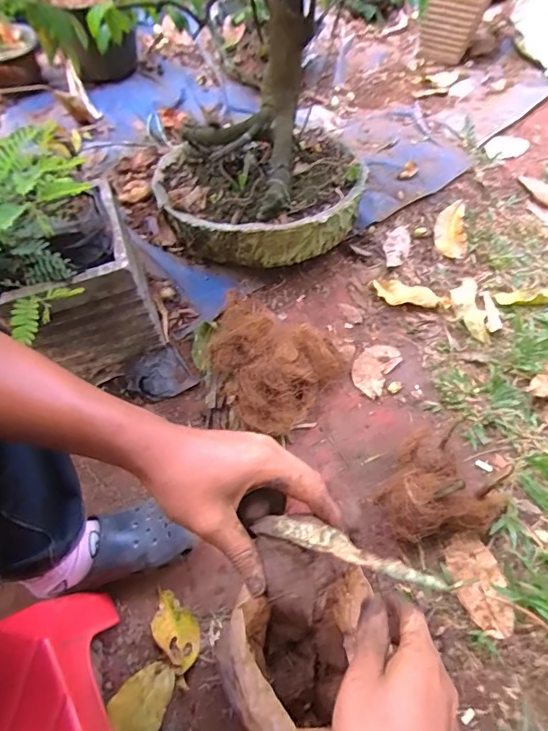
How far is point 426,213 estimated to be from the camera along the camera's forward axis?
1.08 meters

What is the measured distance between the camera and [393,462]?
0.78 m

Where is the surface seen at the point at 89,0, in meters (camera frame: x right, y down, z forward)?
(-0.489, -0.967, 1.212)

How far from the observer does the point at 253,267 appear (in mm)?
899

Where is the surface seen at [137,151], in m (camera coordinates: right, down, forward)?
(-0.364, -0.569, 1.216)

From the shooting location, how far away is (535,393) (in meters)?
0.81

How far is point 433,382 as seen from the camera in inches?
33.94

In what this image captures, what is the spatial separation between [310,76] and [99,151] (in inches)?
27.99

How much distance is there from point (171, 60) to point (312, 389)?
1239mm

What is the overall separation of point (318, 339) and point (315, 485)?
0.47 m

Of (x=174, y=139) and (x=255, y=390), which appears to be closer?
(x=255, y=390)

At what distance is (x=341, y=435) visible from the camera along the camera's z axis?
805 mm

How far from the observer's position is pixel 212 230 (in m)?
0.85

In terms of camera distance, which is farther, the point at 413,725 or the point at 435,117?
the point at 435,117

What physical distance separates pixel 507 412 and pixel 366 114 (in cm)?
95.4

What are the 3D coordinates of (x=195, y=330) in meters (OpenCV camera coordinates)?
(-0.149, -0.067, 0.872)

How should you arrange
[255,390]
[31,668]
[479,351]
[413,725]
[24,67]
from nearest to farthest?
[413,725] → [31,668] → [255,390] → [479,351] → [24,67]

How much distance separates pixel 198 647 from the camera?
0.66 meters

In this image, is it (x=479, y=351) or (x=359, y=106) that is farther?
(x=359, y=106)

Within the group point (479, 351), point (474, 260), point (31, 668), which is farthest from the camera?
point (474, 260)

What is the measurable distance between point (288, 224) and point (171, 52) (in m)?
1.00

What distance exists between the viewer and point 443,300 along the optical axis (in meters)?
0.95

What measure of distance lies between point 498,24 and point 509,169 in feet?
2.59
